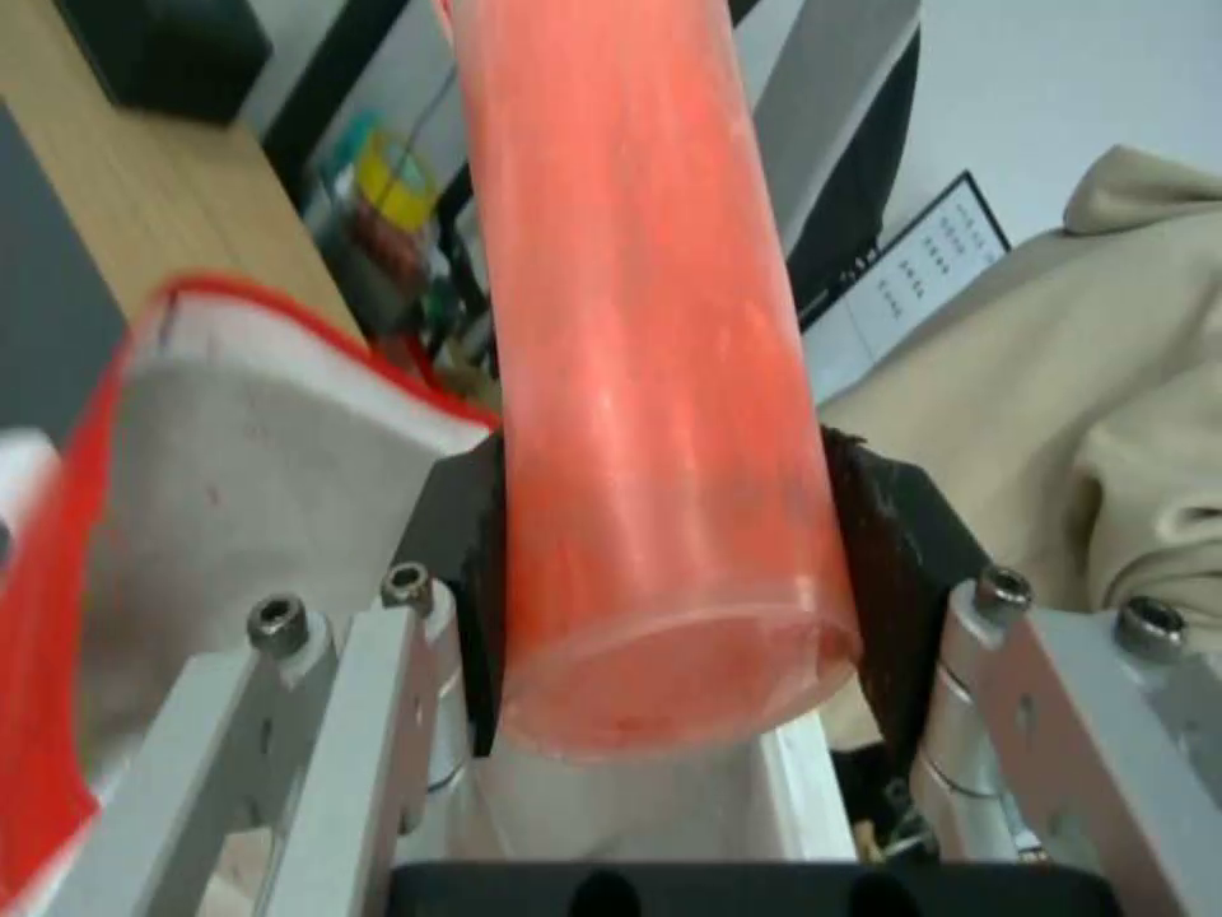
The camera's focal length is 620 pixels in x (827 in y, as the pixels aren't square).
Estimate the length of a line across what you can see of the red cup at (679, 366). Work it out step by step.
Physical span ≈ 5.6 cm
Opposite edges: (501, 380), (802, 357)
Span in the image = √((802 − 501)² + (380 − 357)²) = 302 px
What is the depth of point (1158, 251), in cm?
61.7
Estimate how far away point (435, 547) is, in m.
0.095
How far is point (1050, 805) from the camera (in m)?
0.069
